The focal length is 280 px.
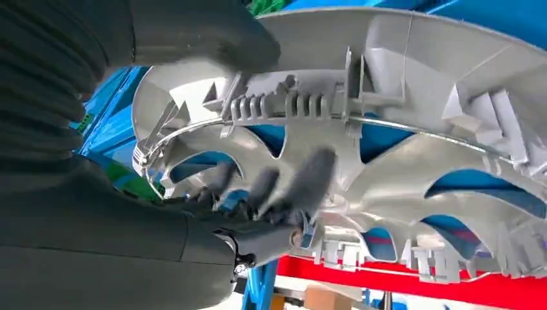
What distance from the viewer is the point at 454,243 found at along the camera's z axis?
27.9cm

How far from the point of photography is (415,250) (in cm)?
32.6

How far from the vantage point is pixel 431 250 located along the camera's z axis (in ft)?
1.025

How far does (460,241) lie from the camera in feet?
0.919

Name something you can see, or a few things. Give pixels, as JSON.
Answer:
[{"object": "hubcap", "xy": [387, 148]}]

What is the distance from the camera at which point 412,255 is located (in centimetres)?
32.8

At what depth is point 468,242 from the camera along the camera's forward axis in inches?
10.96

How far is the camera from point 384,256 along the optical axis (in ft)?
1.191

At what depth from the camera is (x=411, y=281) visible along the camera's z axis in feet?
1.414
